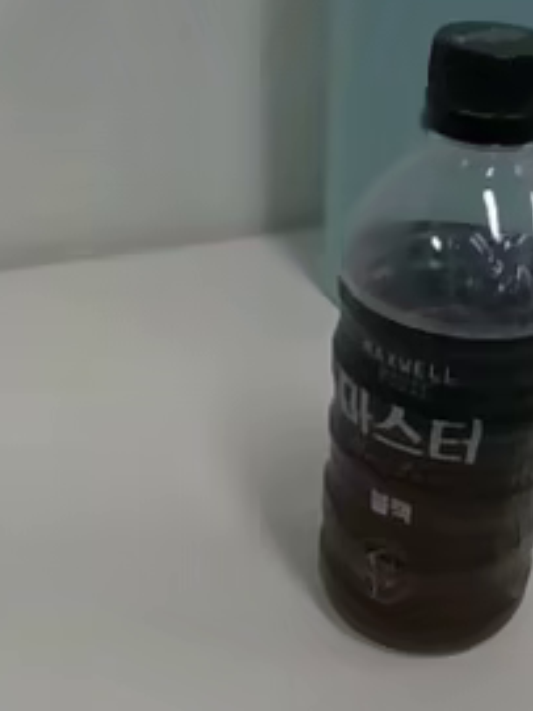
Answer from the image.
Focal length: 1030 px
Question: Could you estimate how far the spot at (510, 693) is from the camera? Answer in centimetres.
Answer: The spot at (510, 693) sits about 29.9 cm away.

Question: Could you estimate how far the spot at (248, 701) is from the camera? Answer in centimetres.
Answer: The spot at (248, 701) sits about 29.8 cm away.

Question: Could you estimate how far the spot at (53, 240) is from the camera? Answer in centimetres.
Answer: The spot at (53, 240) sits about 54.3 cm away.

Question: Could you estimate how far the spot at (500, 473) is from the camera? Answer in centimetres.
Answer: The spot at (500, 473) sits about 27.7 cm away.

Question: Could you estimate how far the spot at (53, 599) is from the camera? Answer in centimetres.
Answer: The spot at (53, 599) sits about 33.7 cm away.

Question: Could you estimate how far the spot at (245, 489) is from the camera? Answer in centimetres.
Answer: The spot at (245, 489) sits about 38.7 cm away.

